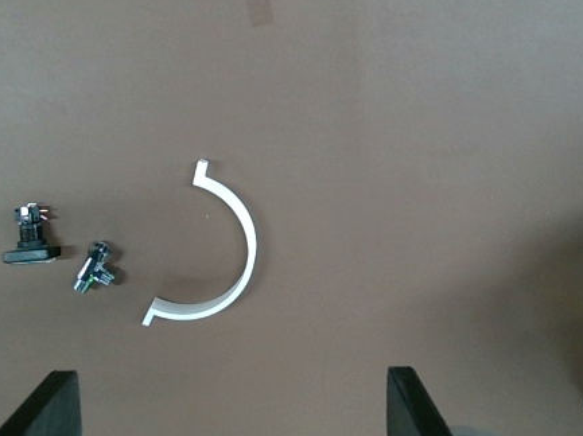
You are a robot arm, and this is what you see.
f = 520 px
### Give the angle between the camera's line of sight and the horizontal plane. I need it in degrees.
77

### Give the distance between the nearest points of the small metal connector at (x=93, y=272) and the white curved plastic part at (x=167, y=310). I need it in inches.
1.9

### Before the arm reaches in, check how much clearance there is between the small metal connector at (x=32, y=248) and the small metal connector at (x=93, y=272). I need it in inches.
1.2

